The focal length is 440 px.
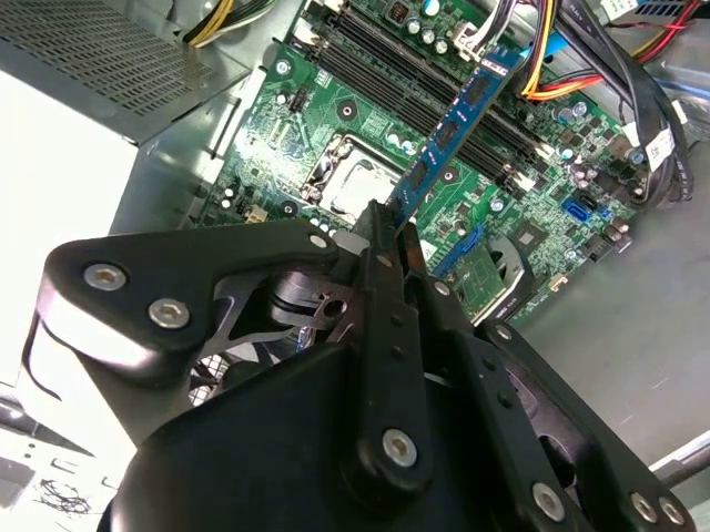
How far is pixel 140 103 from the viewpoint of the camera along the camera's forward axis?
0.148 m

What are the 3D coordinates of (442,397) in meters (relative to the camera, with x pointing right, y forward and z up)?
(0.018, 0.089, -0.027)

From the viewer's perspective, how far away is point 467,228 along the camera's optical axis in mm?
294

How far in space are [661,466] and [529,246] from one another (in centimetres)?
15.2

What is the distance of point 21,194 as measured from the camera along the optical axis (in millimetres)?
137

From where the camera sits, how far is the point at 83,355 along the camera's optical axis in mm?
69

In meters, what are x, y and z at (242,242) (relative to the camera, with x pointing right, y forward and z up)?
(-0.025, 0.097, 0.005)

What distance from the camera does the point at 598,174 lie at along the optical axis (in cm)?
25.9

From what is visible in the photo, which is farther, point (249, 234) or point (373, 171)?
point (373, 171)

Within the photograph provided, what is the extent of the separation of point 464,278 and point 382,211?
13.3 cm

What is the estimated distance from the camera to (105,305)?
2.64 inches

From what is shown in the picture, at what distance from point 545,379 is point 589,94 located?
0.213m

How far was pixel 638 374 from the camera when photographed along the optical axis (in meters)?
0.236

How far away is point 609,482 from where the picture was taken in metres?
0.082

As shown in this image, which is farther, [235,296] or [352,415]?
[235,296]

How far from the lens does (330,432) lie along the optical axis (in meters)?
0.070

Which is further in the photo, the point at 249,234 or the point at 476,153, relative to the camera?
the point at 476,153

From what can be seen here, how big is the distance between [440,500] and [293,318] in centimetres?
5.7

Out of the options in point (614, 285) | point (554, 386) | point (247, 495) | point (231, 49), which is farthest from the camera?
point (614, 285)

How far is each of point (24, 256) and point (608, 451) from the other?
18.1cm

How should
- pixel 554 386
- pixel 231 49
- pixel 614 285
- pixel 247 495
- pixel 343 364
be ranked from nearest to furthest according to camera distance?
pixel 247 495 < pixel 343 364 < pixel 554 386 < pixel 231 49 < pixel 614 285

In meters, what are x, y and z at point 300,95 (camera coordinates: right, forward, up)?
(-0.031, 0.253, 0.096)

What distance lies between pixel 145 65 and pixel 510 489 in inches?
7.63
